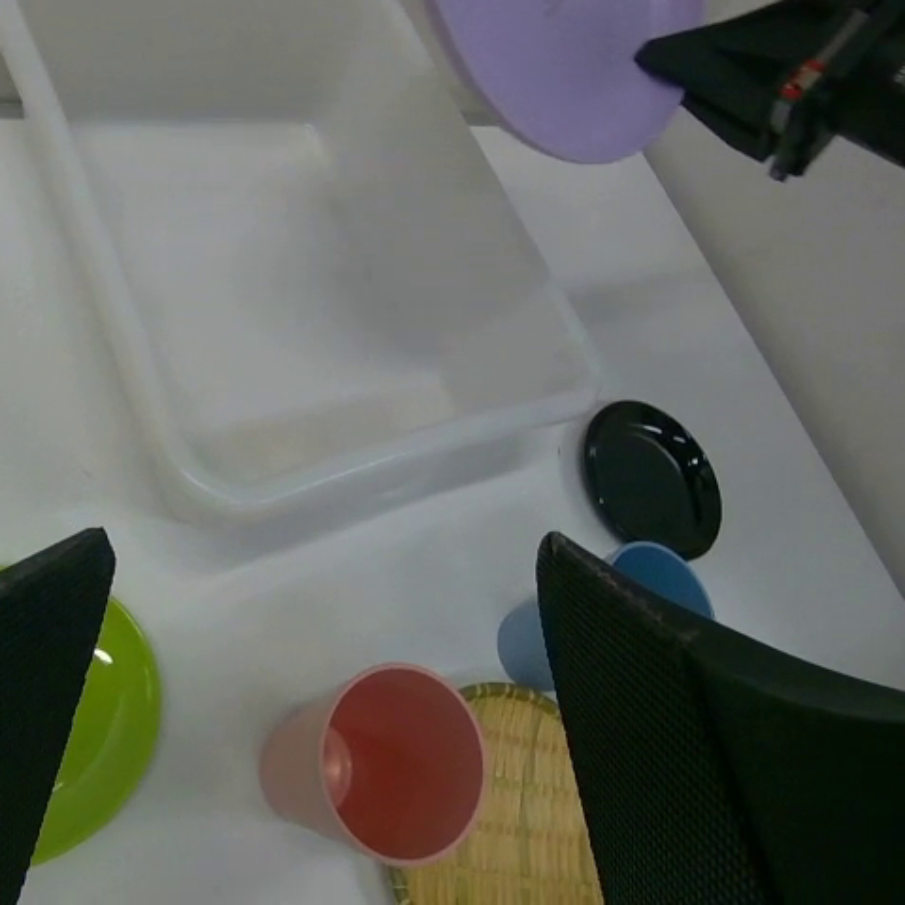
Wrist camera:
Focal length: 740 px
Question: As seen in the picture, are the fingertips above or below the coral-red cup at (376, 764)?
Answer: Above.

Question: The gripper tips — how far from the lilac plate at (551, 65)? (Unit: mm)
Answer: 312 mm.

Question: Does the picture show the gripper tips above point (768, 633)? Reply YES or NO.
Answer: YES.

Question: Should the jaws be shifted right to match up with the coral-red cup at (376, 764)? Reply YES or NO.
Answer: YES.

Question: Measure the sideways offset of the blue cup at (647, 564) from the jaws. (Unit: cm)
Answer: Right by 19.3 cm.

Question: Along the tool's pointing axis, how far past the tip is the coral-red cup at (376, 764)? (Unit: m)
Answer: 0.050 m.

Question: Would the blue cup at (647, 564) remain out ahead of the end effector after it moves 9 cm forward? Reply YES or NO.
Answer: YES.

